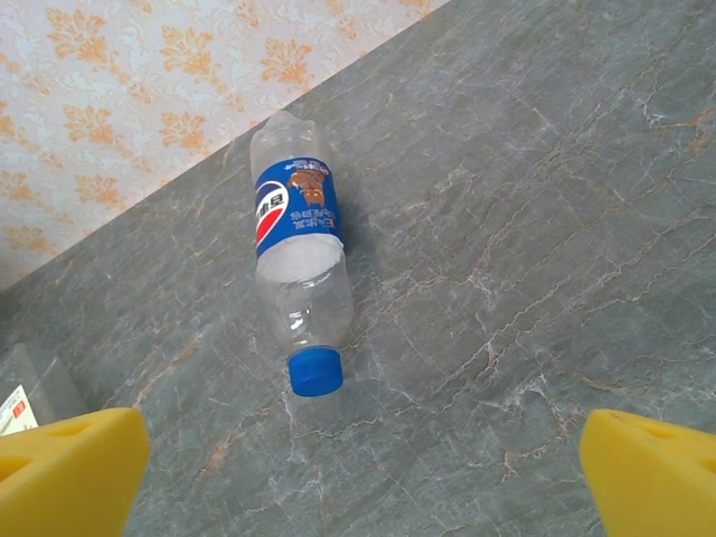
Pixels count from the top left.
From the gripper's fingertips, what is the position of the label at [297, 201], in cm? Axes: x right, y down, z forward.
(-4.5, -7.8, 20.4)

